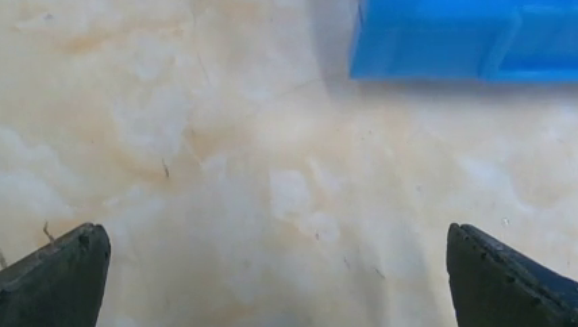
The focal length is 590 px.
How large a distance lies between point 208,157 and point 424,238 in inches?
2.90

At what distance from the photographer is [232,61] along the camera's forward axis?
207 millimetres

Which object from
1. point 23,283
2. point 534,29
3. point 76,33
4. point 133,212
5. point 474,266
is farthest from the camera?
point 76,33

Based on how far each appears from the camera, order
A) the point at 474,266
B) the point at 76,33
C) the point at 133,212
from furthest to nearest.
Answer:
the point at 76,33, the point at 133,212, the point at 474,266

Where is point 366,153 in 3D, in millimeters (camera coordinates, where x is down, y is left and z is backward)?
(-3, -26, -195)

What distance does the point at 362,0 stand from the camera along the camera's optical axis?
0.155 meters

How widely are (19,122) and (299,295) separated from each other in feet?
0.356

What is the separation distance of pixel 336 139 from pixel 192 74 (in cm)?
5.5

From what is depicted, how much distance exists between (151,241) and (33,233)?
0.037 metres

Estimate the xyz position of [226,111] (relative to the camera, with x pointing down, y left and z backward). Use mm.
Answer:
(-18, 21, -198)

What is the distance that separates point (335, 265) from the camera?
0.584ft

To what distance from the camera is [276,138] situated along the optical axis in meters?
0.195

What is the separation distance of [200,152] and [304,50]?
0.054 metres

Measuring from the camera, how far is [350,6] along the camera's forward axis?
0.220 metres

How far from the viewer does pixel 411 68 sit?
0.572 ft

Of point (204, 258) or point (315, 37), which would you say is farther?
point (315, 37)

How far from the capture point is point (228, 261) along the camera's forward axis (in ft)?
0.580

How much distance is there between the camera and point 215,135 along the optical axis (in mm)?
194

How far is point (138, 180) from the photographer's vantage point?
186 millimetres

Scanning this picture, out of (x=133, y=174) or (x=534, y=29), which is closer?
(x=534, y=29)

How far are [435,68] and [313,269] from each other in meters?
0.070

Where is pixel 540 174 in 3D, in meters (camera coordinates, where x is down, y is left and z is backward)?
(0.004, -0.083, -0.195)

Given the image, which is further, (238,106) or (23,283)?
(238,106)
